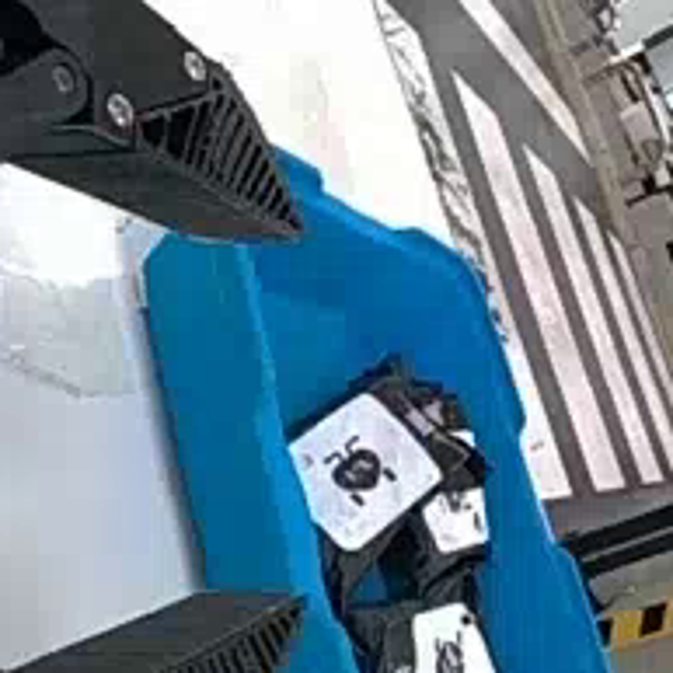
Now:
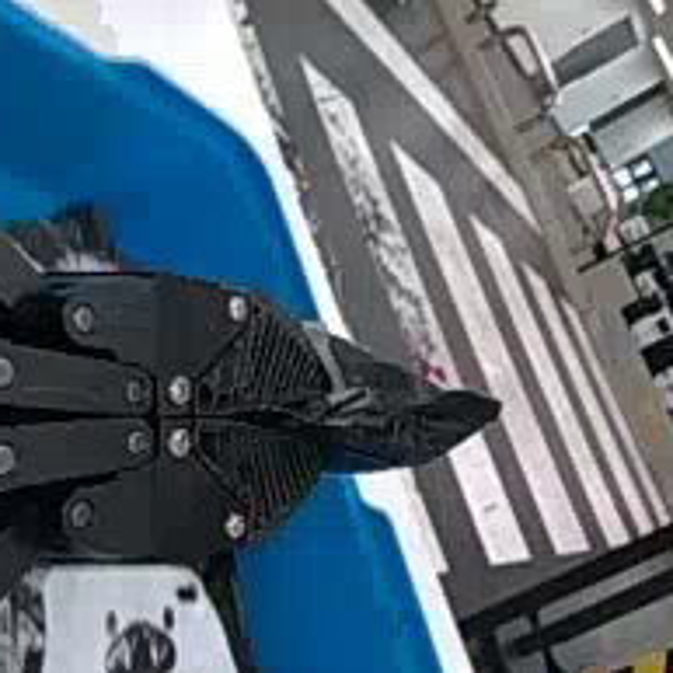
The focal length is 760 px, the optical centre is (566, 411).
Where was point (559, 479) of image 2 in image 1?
[600, 416]
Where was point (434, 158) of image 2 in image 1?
[493, 88]
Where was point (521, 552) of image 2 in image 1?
[564, 489]
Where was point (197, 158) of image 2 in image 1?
[437, 282]
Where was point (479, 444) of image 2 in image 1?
[529, 384]
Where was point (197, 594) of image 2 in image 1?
[470, 619]
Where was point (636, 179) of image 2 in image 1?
out of view
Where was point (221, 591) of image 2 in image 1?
[476, 613]
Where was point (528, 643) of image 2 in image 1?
hidden
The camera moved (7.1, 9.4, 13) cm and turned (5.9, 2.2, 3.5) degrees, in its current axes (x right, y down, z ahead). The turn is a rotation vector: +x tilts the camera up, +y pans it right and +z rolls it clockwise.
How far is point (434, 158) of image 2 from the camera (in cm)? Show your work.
In image 1: (493, 88)
Lens distortion: small
With the camera's turn undone = (493, 88) rotated by (-5.9, -2.2, -3.5) degrees = (450, 181)
Parallax in y = 181 - 158 = 23 px
Pixels from centre = 181 - 411 = -230 px
Depth = (focal length * move down - pixels from centre * move ahead) / parallax = (760 * 9.4 - (-230) * 13) / 23 = (7144 - (-2990)) / 23 = 10134 / 23 = 440.6 cm
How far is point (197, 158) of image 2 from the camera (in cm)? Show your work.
In image 1: (437, 282)
Lens distortion: small
With the camera's turn undone = (437, 282) rotated by (-5.9, -2.2, -3.5) degrees = (403, 370)
Parallax in y = 370 - 158 = 212 px
Pixels from centre = 370 - 411 = -41 px
Depth = (focal length * move down - pixels from centre * move ahead) / parallax = (760 * 9.4 - (-41) * 13) / 212 = (7144 - (-533)) / 212 = 7677 / 212 = 36.2 cm
